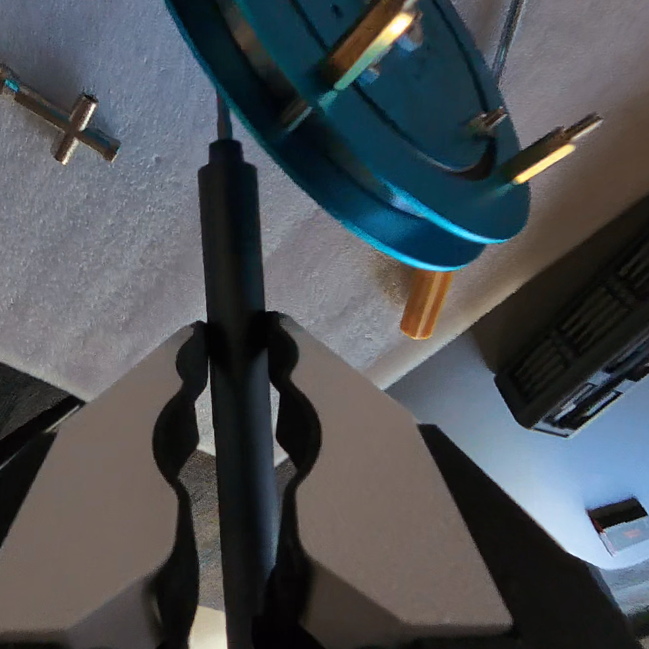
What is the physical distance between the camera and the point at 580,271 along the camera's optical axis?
28.9 cm

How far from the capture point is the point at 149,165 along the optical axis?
0.203m

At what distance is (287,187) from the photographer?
0.222 m

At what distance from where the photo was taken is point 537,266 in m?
0.276

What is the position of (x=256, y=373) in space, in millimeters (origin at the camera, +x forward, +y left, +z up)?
(141, 20, -14)

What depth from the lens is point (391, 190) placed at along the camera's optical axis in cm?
11.1

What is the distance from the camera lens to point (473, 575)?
7.1 centimetres

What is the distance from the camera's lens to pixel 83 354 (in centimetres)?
25.3

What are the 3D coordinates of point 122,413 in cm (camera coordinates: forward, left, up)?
(9.3, 3.8, -1.7)

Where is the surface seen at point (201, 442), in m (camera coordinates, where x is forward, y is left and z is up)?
(0.314, 0.079, -0.075)

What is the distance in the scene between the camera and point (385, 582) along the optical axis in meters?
0.068

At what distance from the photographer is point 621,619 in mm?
68
